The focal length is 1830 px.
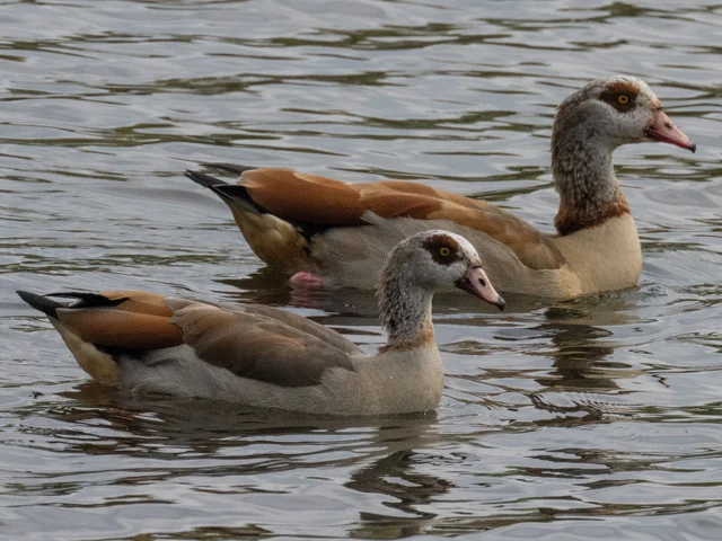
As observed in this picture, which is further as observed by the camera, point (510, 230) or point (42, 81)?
point (42, 81)

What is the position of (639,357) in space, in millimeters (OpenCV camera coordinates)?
(1857, 584, 12195)

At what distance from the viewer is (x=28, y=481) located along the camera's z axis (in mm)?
9148

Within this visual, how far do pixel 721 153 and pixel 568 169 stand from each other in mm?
3727

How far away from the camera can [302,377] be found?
10680 mm

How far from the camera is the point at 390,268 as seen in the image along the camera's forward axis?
1129cm

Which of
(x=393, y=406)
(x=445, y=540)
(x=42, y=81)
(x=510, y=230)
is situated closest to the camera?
(x=445, y=540)

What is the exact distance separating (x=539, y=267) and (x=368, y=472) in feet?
15.1

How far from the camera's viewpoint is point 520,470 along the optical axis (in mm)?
9664

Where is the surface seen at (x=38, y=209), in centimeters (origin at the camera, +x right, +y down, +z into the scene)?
(-262, -50, 1487)

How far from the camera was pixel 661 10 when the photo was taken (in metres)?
21.8

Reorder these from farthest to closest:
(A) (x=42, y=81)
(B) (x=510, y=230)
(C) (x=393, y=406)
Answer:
(A) (x=42, y=81)
(B) (x=510, y=230)
(C) (x=393, y=406)

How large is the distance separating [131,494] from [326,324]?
13.6 feet

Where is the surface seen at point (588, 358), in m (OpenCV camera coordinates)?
(1.52, 0.59, 12.20)

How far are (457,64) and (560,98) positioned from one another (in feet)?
4.62

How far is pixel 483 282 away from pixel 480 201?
2.81 m

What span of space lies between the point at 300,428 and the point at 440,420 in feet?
2.87

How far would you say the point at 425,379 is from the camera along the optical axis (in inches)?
426

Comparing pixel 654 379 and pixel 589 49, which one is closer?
pixel 654 379

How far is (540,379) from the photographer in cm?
1157

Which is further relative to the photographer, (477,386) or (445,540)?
(477,386)

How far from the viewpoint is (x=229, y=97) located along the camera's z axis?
18391 mm

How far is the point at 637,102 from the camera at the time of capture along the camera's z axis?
14.3 meters
